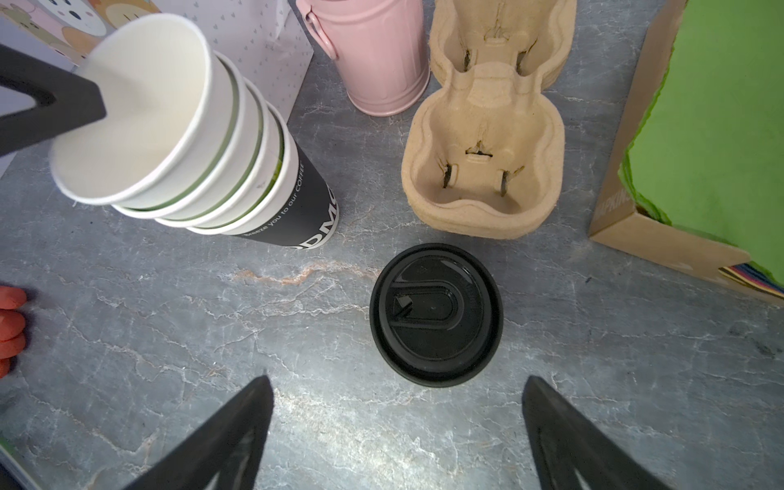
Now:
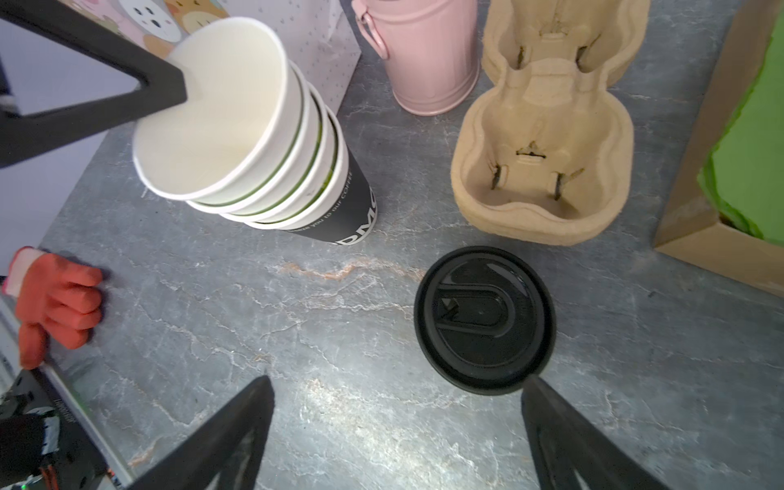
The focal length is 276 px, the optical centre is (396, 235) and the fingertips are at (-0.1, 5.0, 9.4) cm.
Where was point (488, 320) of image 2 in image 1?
[440, 314]
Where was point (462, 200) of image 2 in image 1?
[413, 199]
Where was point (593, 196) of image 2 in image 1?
[532, 192]
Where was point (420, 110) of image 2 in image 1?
[374, 111]
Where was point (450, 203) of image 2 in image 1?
[405, 202]
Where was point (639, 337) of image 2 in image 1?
[578, 320]
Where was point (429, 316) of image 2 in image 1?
[383, 314]
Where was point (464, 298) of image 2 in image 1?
[417, 295]
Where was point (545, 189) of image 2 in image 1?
[492, 186]
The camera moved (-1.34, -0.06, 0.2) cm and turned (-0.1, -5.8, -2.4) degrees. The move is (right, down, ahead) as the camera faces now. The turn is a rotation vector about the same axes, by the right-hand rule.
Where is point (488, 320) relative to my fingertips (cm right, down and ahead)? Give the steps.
Match in image 1: (440, 314)
Lens distortion: small
Without the rotation = (440, 314) rotated by (0.1, 5.8, 2.4) degrees = (466, 318)
Parallax in x = 466 - 488 = -22 px
Pixels from centre = 466 - 396 = 70 px
Depth = (focal length × move right - pixels from centre × move ahead) / parallax = (276 × (-1.34) - 70 × 0.2) / (-22) = (-369.84 - 14) / (-22) = -383.84 / (-22) = 17.4 cm
Right of the camera ≈ 5.8 cm
Down from the camera ≈ 5.0 cm
From the fingertips = (right, down, depth) - fingertips = (5.8, 5.0, 17.4) - (-0.1, 5.0, 9.4) = (5.9, 0.0, 8.0) cm
If I closed now, would that point be between the fingertips? no
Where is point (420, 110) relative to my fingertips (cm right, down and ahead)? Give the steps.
Match in image 1: (374, 111)
Lens distortion: small
Without the rotation = (374, 111) rotated by (0.1, 5.8, 2.4) degrees = (407, 110)
Parallax in x = 407 - 420 = -13 px
Pixels from centre = 407 - 396 = 11 px
Depth = (focal length × move right - pixels from centre × move ahead) / parallax = (276 × (-1.34) - 11 × 0.2) / (-13) = (-369.84 - 2.2) / (-13) = -372.04 / (-13) = 28.6 cm
Right of the camera ≈ 2.5 cm
Down from the camera ≈ -12.1 cm
From the fingertips = (right, down, depth) - fingertips = (2.5, -12.1, 28.6) - (-0.1, 5.0, 9.4) = (2.6, -17.1, 19.2) cm
If I closed now, would that point be between the fingertips? no
